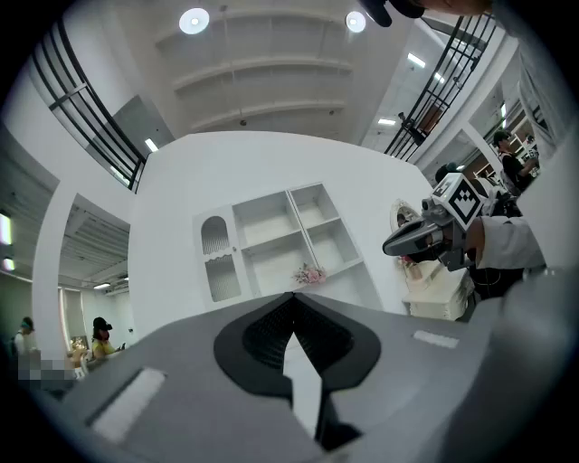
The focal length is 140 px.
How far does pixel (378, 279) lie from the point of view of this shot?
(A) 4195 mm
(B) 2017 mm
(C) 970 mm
(C) 970 mm
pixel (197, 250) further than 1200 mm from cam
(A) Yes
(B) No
(B) No
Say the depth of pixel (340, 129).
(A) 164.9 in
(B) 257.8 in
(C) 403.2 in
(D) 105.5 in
(A) 164.9 in
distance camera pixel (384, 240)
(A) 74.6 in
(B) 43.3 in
(B) 43.3 in
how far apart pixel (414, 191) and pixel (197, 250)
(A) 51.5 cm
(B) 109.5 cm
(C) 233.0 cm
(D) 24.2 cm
(C) 233.0 cm
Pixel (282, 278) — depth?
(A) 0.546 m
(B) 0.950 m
(B) 0.950 m
